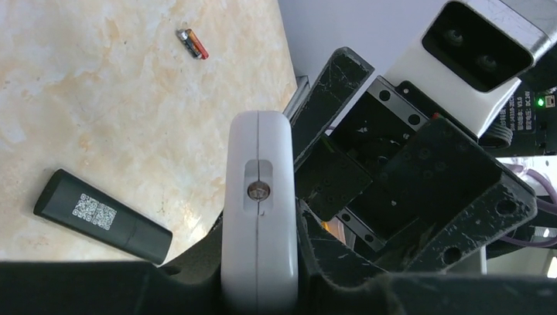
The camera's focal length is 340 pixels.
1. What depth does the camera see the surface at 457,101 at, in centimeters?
Around 17.3 cm.
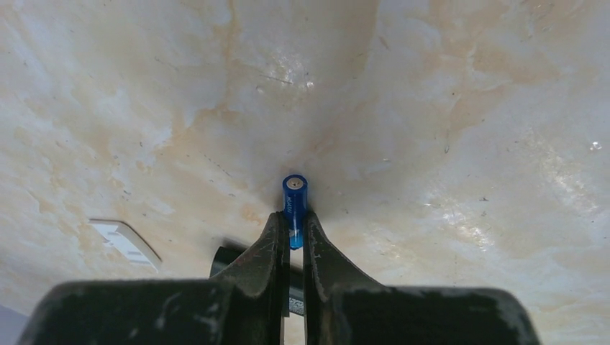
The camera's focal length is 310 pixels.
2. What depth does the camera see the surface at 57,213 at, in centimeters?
Around 21.1 cm.
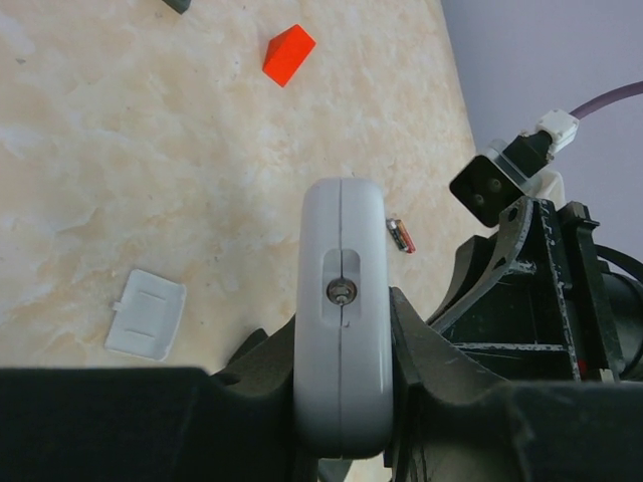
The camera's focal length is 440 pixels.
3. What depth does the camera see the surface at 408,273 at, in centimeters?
Around 50.8 cm.
